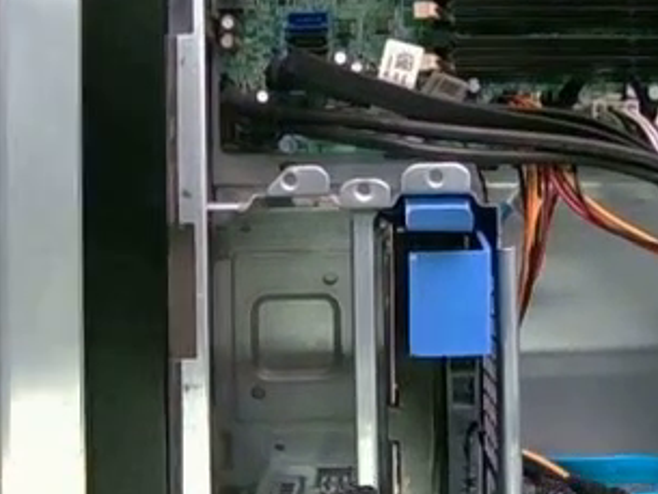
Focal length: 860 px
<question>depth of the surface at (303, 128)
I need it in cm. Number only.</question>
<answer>29.5</answer>
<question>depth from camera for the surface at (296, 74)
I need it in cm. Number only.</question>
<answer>29.7</answer>
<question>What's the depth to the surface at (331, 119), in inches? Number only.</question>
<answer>11.3</answer>
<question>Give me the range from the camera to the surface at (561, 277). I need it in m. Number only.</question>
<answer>0.366</answer>
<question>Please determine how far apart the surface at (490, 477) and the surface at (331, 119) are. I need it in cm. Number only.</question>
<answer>12.7</answer>
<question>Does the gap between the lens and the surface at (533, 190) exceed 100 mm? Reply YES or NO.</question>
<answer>YES</answer>
